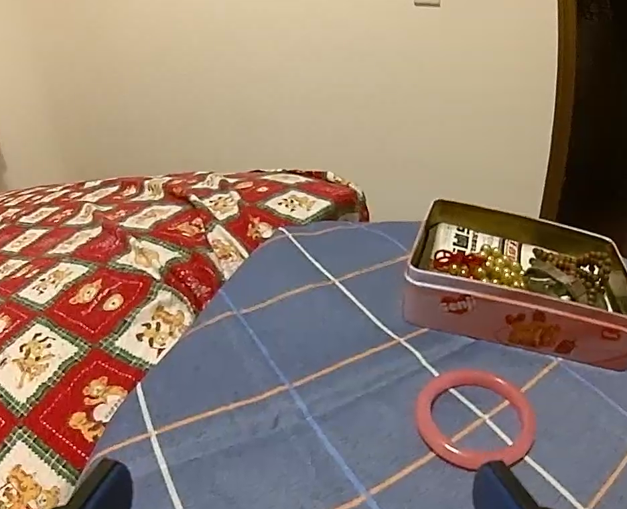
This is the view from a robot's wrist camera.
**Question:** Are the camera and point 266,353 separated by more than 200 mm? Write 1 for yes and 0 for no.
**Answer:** 1

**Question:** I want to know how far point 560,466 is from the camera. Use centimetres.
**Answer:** approx. 18.3 cm

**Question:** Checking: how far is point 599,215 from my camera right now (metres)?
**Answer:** approx. 2.249 m

